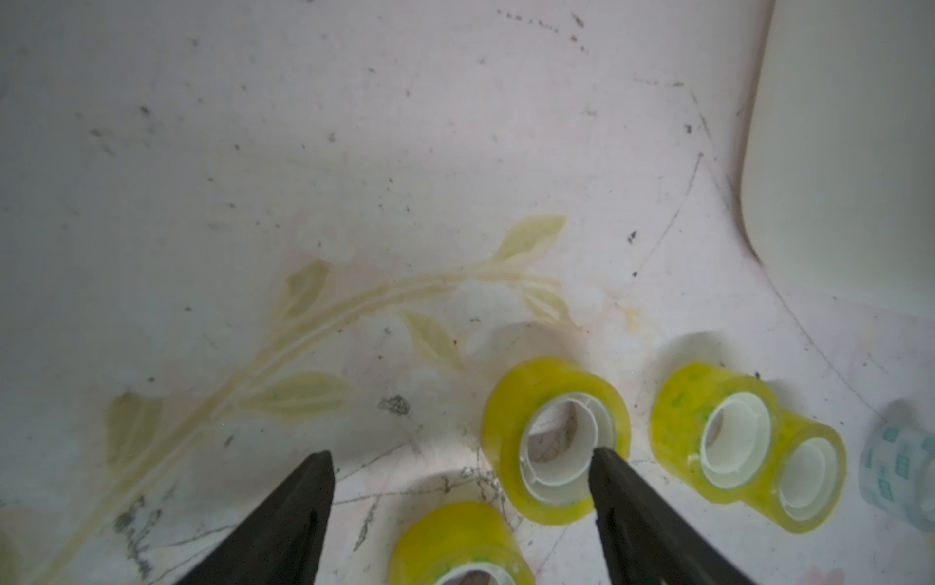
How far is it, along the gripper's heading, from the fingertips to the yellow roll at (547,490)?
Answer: 0.8 cm
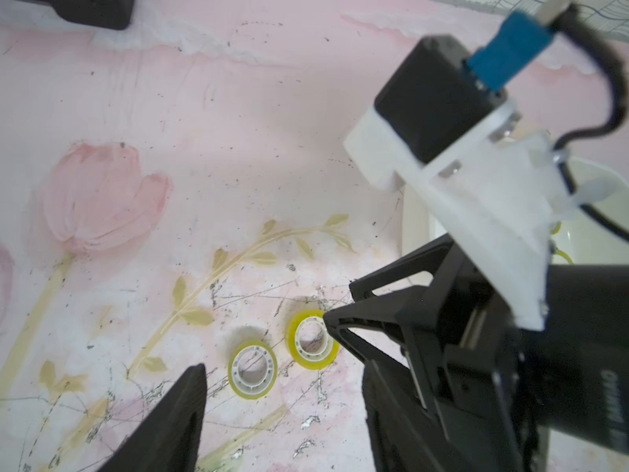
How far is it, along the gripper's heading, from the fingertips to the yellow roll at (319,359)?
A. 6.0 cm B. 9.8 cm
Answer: B. 9.8 cm
